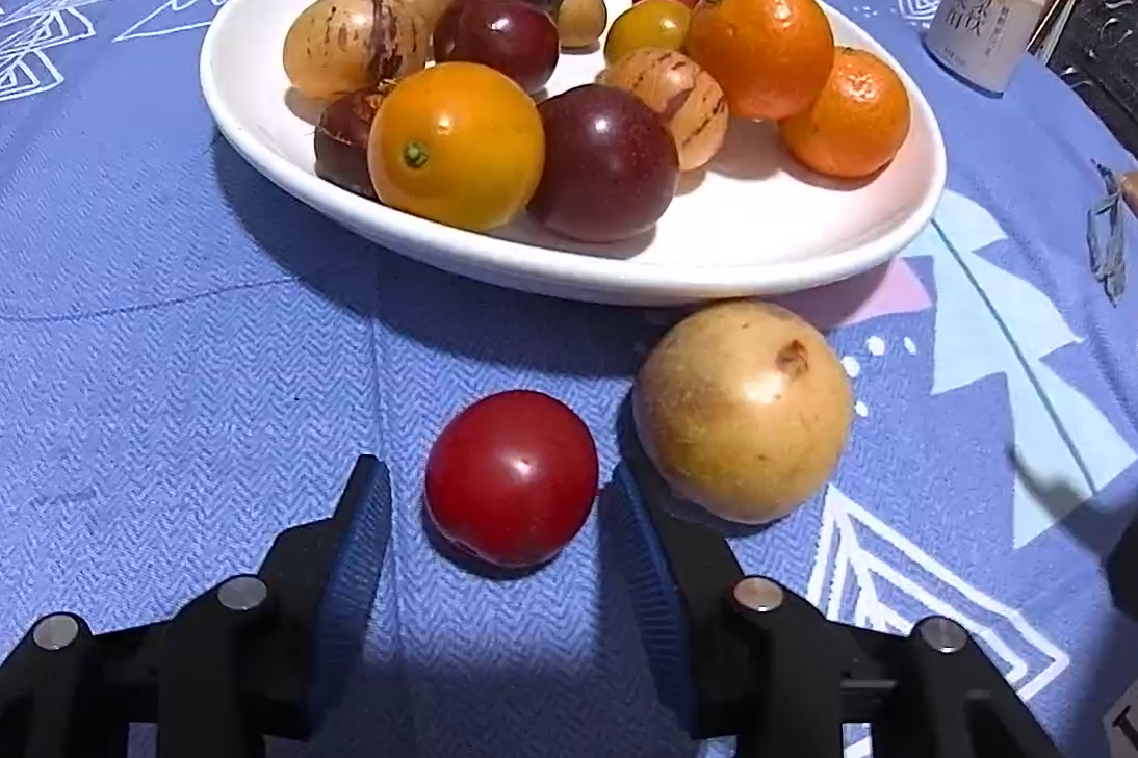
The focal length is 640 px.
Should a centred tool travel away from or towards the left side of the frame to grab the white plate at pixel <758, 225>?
away from
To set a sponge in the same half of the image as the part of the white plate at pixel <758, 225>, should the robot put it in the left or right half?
right
